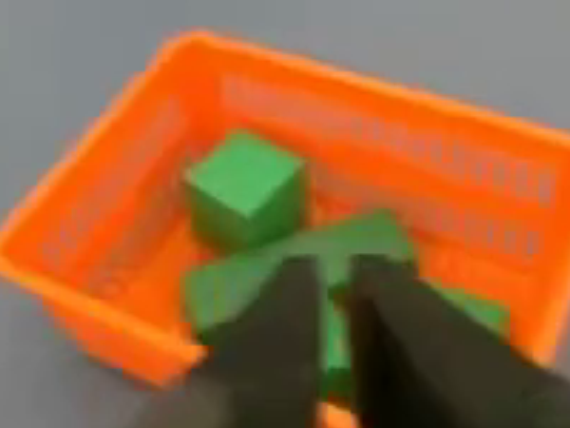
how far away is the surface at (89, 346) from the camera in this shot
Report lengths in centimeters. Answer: Approx. 27.5 cm
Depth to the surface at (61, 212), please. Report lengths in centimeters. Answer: Approx. 26.9 cm
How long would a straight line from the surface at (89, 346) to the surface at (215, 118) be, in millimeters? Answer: Approx. 92 mm
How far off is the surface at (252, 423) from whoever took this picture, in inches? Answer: Approx. 2.6 in
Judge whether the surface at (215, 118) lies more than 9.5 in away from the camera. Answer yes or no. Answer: Yes
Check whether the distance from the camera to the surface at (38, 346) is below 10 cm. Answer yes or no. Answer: No
